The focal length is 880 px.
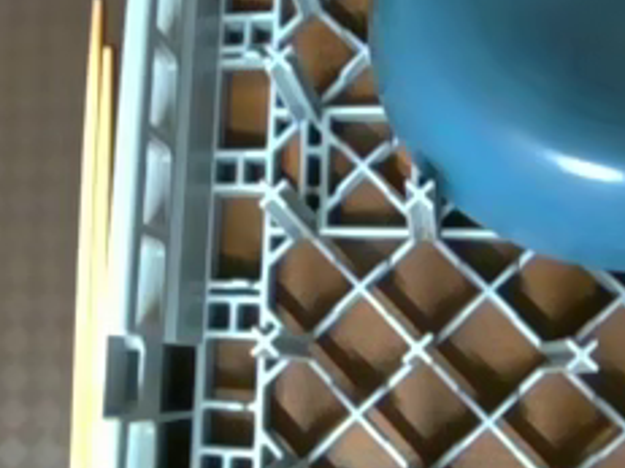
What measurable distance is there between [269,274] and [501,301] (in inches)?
3.95

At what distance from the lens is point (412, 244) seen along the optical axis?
15.27 inches

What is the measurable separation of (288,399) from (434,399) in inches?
2.49

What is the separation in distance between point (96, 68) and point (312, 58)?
11.1cm

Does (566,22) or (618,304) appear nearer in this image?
(566,22)

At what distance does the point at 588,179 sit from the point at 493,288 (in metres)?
0.095

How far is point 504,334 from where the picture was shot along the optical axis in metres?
0.383

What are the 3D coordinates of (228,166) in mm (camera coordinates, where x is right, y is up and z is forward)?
(-40, 32, 413)

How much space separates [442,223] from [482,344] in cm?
5.5

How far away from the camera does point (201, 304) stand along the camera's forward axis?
39.2cm

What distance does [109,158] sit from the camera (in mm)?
428

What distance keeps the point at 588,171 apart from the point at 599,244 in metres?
0.032

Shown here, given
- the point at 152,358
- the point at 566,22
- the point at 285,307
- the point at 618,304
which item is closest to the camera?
the point at 566,22

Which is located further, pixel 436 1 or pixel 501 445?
pixel 501 445

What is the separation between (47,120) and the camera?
0.437 metres

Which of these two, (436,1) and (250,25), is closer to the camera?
(436,1)

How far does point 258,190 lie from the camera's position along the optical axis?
39.9 centimetres

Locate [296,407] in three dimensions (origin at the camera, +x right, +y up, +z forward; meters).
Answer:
(-0.008, -0.076, 0.393)

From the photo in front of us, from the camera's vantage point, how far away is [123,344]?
0.320 metres

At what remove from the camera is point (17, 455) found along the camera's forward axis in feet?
1.351

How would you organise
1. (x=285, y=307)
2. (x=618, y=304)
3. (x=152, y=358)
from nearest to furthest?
(x=152, y=358) → (x=618, y=304) → (x=285, y=307)

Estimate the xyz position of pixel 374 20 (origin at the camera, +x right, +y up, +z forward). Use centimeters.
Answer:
(2.3, 8.0, 33.1)

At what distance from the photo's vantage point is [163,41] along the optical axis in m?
0.350
